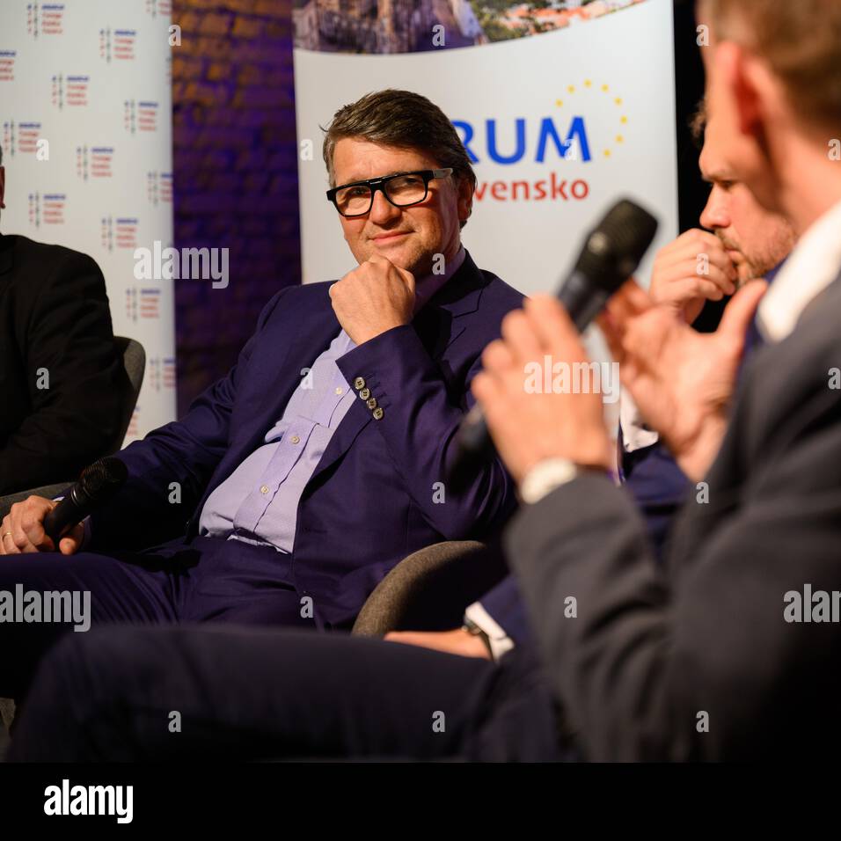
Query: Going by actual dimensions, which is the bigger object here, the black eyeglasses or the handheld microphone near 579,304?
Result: the handheld microphone
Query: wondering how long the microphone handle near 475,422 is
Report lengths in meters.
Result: 0.18 m
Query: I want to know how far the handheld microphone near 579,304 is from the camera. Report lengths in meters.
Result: 1.25 m
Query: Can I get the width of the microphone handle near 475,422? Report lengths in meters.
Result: 0.03 m
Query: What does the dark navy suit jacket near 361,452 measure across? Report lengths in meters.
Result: 0.53 m
